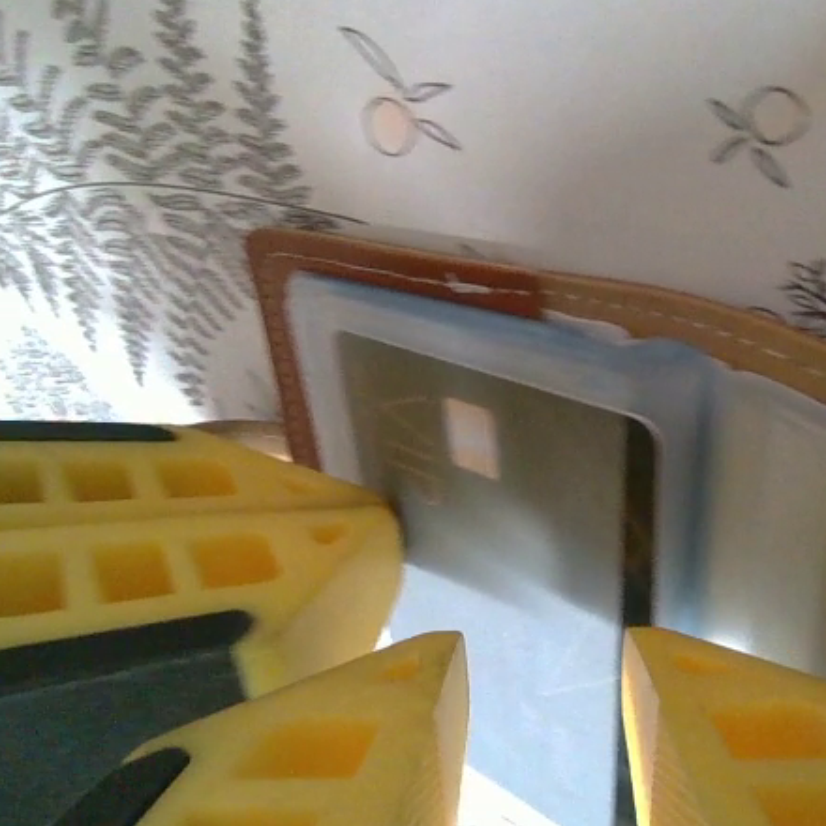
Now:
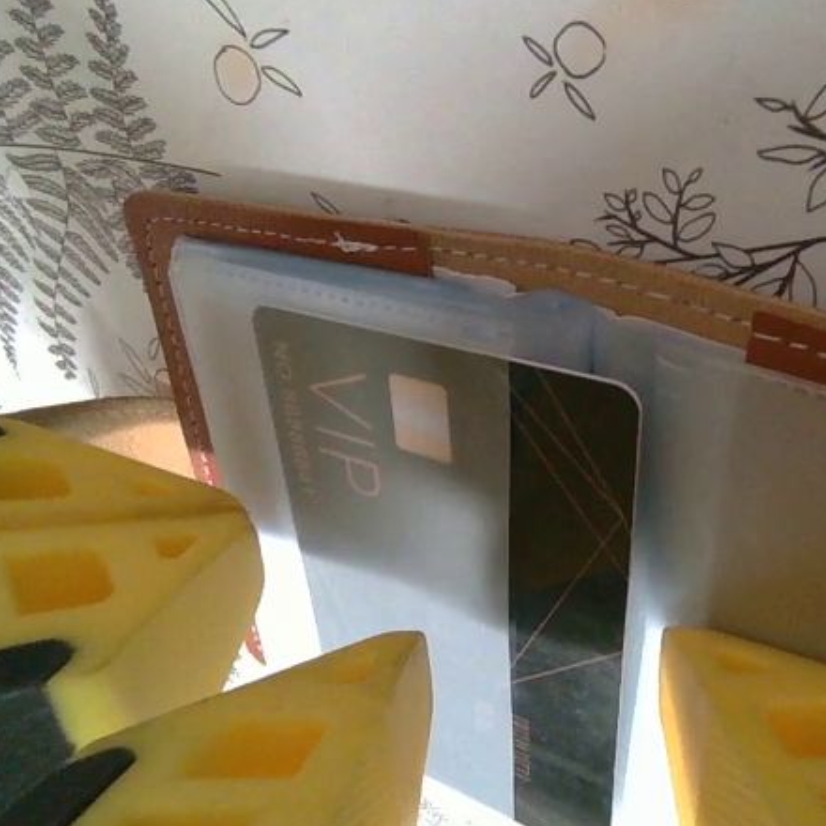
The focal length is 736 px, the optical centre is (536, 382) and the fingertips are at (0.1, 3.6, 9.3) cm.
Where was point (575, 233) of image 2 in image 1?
[752, 301]
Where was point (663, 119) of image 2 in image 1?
out of view
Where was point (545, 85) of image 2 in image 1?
[731, 150]
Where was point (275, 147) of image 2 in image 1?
[425, 198]
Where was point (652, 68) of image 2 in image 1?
out of view
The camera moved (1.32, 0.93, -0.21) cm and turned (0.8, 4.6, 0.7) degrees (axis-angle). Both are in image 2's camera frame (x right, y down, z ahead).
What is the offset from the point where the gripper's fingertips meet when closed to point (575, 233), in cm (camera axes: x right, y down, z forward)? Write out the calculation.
Match in image 1: (752, 301)
Lens distortion: small
With the camera's turn undone = (752, 301) rotated by (-0.8, -4.6, -0.7) degrees = (688, 311)
Shift in x = 688 - 575 = 113 px
Pixels from centre = 688 - 536 = 152 px
Depth = (focal length * move right - pixels from centre * move ahead) / shift = (736 * 1.32 - 152 * (-0.21)) / 113 = (971.52 - (-31.92)) / 113 = 1003.44 / 113 = 8.9 cm
Right of the camera = (x - centre x) * depth / focal length = (575 - 536) * 8.9 / 736 = 0.5 cm
Down from the camera = (y - centre y) * depth / focal length = (233 - 382) * 8.9 / 736 = -1.8 cm
Offset = (right, down, depth) - fingertips = (0.5, -1.8, 8.9) - (0.1, 3.6, 9.3) = (0.4, -5.4, -0.4) cm
Between the fingers? no
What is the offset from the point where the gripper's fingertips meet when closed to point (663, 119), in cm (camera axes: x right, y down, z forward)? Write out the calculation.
Match in image 1: out of view, so can't triangulate
Estimated depth ~ 7.6 cm
Right of the camera = (x - centre x) * depth / focal length = (663 - 536) * 7.6 / 736 = 1.3 cm
Down from the camera = (y - centre y) * depth / focal length = (119 - 382) * 7.6 / 736 = -2.7 cm
Offset = (right, down, depth) - fingertips = (1.3, -2.7, 7.6) - (0.1, 3.6, 9.3) = (1.2, -6.3, -1.7) cm
Between the fingers? no
